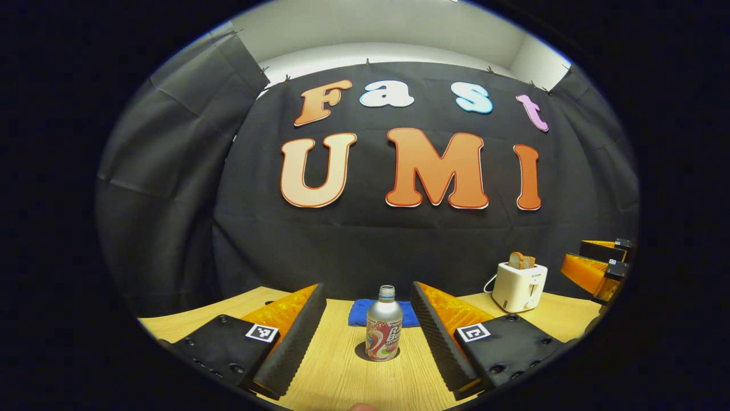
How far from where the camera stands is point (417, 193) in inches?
21.50

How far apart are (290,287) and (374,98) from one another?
2.926 ft

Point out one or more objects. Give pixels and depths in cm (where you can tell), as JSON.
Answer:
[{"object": "white toaster", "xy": [519, 285]}, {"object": "wooden table", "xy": [336, 377]}, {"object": "folded blue cloth", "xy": [358, 313], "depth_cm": 40.6}, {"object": "silver water bottle", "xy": [383, 325]}]

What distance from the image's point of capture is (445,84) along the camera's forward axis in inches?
23.11

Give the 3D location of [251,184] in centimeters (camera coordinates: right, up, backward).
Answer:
(-44.7, 11.1, -61.2)

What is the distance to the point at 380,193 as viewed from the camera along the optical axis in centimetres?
56.6

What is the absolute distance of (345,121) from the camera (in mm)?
613

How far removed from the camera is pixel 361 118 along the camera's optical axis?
604 millimetres

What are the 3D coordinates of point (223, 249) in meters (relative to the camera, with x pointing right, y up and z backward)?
(-0.597, -0.195, -0.581)

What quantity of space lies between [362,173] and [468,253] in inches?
18.50

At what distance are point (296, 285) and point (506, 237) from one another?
2.481 feet

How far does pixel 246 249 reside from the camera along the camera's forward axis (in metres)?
0.581

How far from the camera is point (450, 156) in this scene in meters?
0.543

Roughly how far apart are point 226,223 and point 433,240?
31.18 inches

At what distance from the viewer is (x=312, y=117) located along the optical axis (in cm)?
65.6
